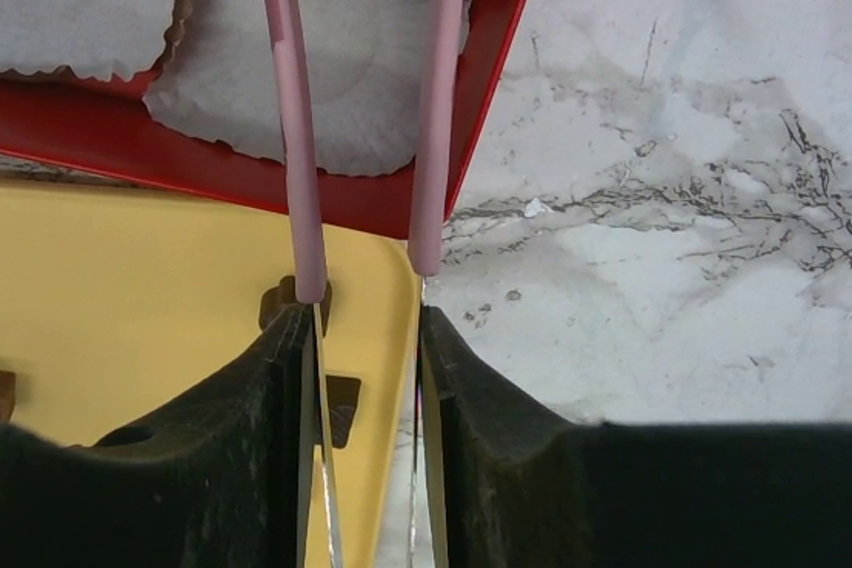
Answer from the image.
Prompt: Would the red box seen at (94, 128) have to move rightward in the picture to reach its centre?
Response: Yes.

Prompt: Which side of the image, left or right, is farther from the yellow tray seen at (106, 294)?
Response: Right.

